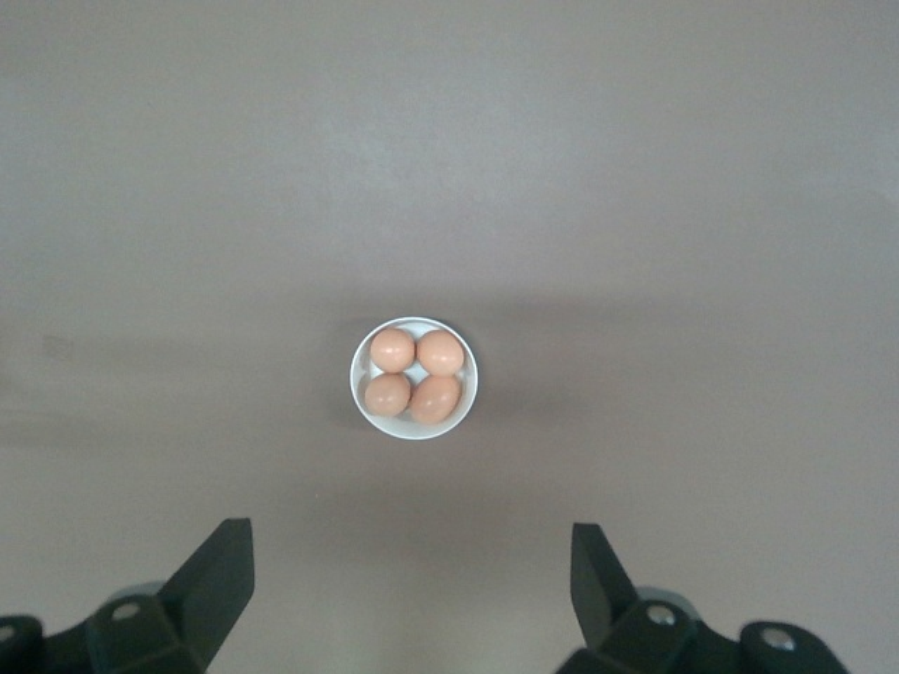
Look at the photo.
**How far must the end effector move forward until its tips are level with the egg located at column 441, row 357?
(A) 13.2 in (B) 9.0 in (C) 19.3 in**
A

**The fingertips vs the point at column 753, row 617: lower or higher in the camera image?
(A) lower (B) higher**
B

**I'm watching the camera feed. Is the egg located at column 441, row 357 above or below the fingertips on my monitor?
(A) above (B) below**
A

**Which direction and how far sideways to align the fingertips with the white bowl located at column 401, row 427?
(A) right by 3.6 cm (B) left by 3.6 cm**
B

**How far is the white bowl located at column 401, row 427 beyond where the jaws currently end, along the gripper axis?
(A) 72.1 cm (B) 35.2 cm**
B

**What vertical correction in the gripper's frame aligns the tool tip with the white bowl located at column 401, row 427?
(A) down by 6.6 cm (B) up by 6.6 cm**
A

